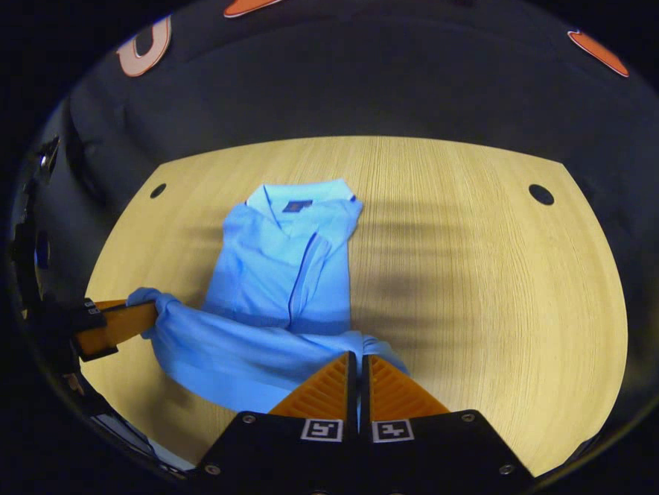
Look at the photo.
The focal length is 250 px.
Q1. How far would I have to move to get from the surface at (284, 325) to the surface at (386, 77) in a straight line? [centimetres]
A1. 43.2 centimetres or so.

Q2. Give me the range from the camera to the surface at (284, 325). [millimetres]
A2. Roughly 232 millimetres from the viewpoint.

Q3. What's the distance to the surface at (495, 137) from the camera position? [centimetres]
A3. 34.3 centimetres from the camera.

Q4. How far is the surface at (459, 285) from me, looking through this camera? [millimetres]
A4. About 233 millimetres from the camera.

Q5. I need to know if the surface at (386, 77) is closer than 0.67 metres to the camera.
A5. Yes.

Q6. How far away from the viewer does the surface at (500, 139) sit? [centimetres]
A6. 34.1 centimetres from the camera.

